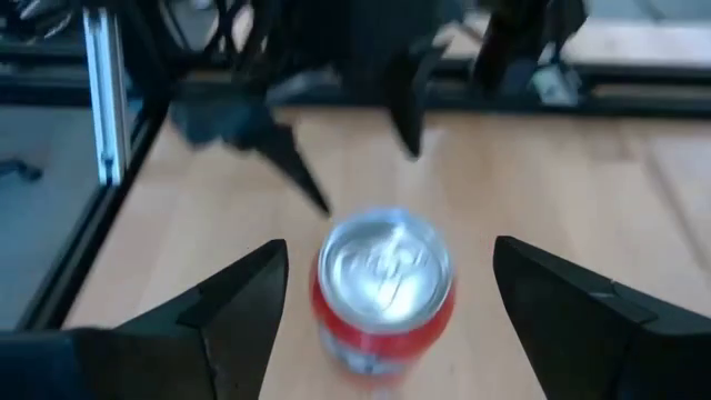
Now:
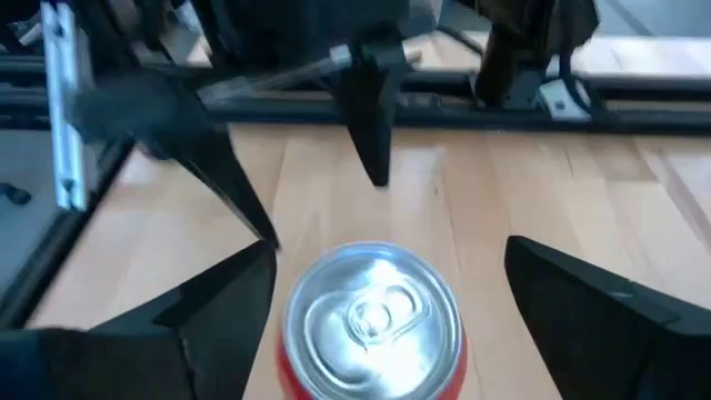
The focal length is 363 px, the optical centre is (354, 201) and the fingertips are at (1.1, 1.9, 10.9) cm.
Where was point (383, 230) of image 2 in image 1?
[391, 200]
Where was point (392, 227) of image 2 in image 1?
[399, 197]
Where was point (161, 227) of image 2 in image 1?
[192, 199]
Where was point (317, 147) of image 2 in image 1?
[329, 127]
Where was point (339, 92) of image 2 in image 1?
[353, 77]
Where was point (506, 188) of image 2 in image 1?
[497, 166]
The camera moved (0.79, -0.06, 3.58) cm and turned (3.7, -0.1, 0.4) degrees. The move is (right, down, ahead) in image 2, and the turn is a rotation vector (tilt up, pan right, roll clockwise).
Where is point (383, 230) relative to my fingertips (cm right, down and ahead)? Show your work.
In image 1: (391, 200)
Lens distortion: small
Without the rotation = (391, 200) rotated by (-3.7, 0.1, -0.4) degrees = (392, 223)
Disparity in x = 392 − 383 = 9 px, too small to triangulate
Depth by eye ≈ 27.5 cm
Right of the camera = (x − centre x) × depth / focal length = (383 − 354) × 27.5 / 363 = 2.2 cm
Down from the camera = (y − centre y) × depth / focal length = (230 − 201) × 27.5 / 363 = 2.2 cm
Offset = (right, down, depth) − fingertips = (2.2, 2.2, 27.5) − (1.1, 1.9, 10.9) = (1.1, 0.3, 16.6) cm
Would closing now pinch that exact spot? no
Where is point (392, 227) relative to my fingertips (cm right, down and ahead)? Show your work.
In image 1: (399, 197)
Lens distortion: small
Without the rotation = (399, 197) rotated by (-3.7, 0.1, -0.4) degrees = (400, 220)
Disparity in x = 400 − 392 = 8 px, too small to triangulate
Depth by eye ≈ 27.7 cm
Right of the camera = (x − centre x) × depth / focal length = (392 − 354) × 27.7 / 363 = 2.9 cm
Down from the camera = (y − centre y) × depth / focal length = (227 − 201) × 27.7 / 363 = 2.0 cm
Offset = (right, down, depth) − fingertips = (2.9, 2.0, 27.7) − (1.1, 1.9, 10.9) = (1.8, 0.1, 16.8) cm
Would closing now pinch that exact spot? no
